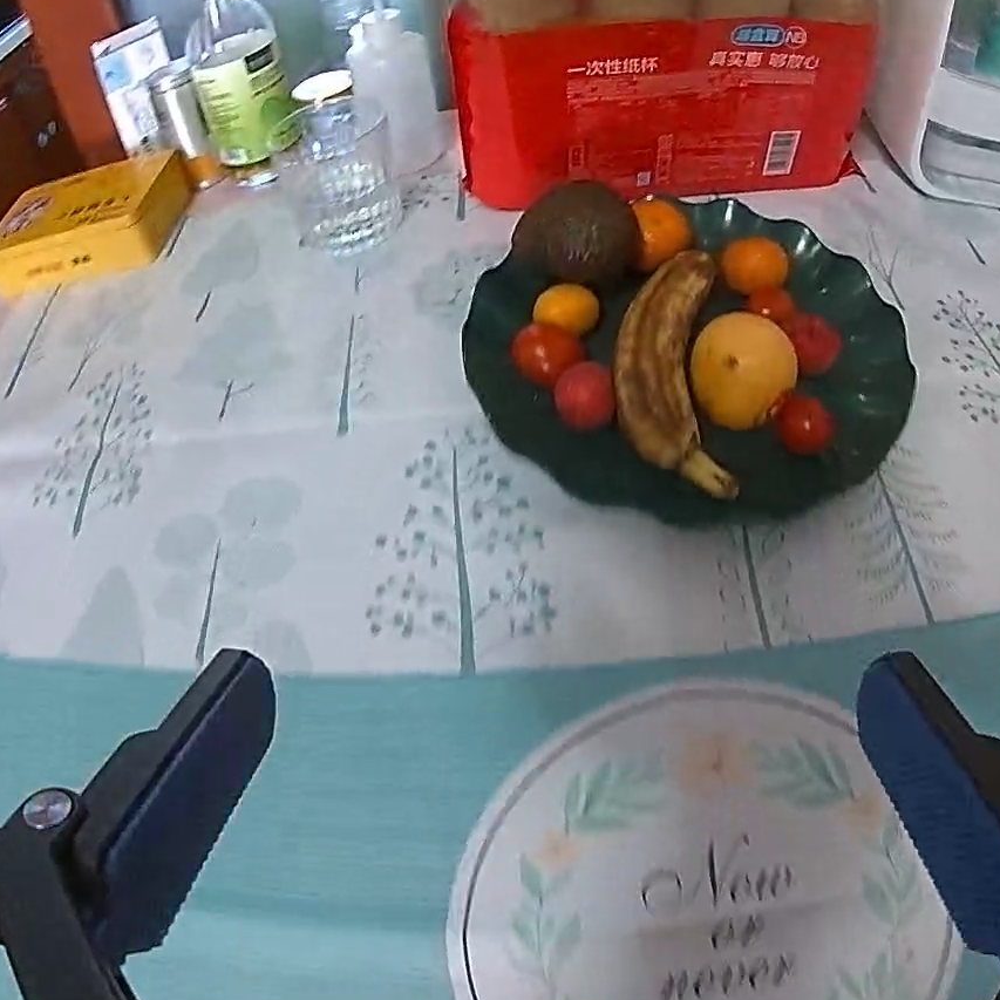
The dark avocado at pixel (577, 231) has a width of 6.5 cm.
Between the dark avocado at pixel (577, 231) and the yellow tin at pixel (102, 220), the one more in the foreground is the dark avocado.
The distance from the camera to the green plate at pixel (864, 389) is 35.4 cm.
